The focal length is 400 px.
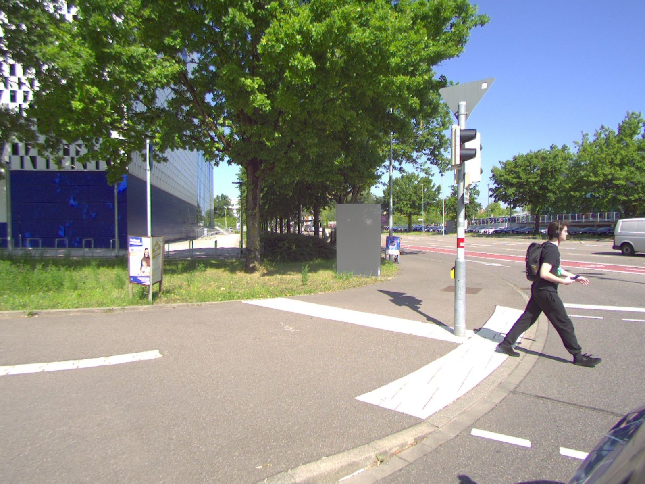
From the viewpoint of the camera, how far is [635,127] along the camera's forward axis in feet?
139

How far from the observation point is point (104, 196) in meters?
24.1

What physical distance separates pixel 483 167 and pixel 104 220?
78.4 feet

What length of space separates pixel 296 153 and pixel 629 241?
2008 centimetres

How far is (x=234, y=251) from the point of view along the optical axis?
83.5ft

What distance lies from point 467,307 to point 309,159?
7146mm

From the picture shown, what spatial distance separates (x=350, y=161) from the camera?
16.3m

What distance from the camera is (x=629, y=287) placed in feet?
38.1

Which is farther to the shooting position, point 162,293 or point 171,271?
point 171,271

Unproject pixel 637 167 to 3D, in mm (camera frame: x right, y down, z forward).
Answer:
(28558, -6525, 38346)

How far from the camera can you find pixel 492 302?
29.6 feet

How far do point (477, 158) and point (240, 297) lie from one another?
204 inches

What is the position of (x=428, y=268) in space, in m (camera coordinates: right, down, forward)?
(4.29, 1.03, 16.67)

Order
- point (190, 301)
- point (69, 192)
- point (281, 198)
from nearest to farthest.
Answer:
point (190, 301) < point (69, 192) < point (281, 198)

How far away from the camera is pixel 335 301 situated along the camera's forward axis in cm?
830

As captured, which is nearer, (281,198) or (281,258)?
(281,258)

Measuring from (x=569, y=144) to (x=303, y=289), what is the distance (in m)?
54.5

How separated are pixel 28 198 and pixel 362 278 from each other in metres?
22.3

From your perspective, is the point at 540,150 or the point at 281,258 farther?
the point at 540,150

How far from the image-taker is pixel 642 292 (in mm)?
10709

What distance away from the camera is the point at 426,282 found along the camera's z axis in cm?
1194

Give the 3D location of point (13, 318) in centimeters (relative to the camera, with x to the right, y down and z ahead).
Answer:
(-476, 113, 587)

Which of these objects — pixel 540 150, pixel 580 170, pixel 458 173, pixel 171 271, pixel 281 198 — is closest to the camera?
pixel 458 173
